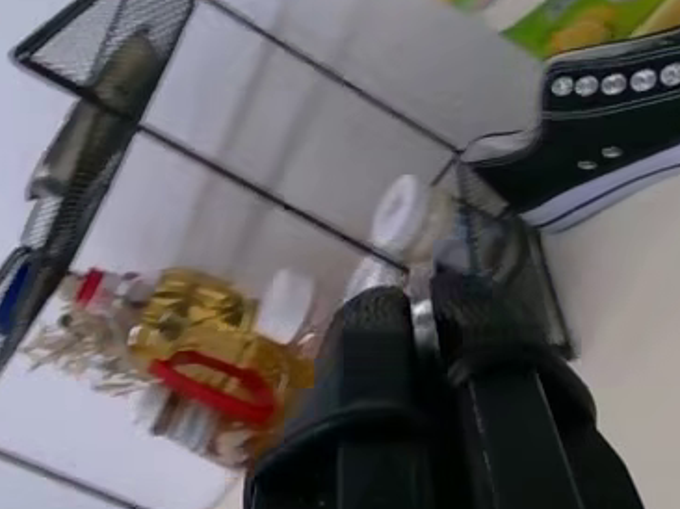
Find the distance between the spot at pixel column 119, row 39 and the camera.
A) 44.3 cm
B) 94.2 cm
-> A) 44.3 cm
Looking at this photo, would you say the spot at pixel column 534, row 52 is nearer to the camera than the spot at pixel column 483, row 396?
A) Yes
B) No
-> B) No
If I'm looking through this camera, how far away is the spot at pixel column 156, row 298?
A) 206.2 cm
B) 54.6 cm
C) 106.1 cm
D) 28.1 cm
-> B) 54.6 cm
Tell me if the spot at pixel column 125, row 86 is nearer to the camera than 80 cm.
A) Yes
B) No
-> A) Yes
